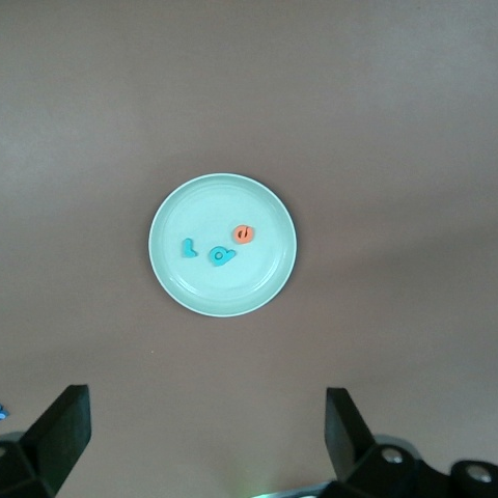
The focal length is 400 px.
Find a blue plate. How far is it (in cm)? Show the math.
Position in the image: (218, 275)
Opposite edges: (171, 193), (274, 296)
Size in pixels = √((274 - 171)² + (296 - 193)²) = 146 px
Actual size ≈ 19.9 cm
Distance from the camera = focal length · actual size / size in pixels = 400 · 19.9 / 146 = 54.5 cm
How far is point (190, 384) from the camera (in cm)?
61.7
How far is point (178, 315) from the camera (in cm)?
59.1
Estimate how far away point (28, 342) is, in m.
0.595
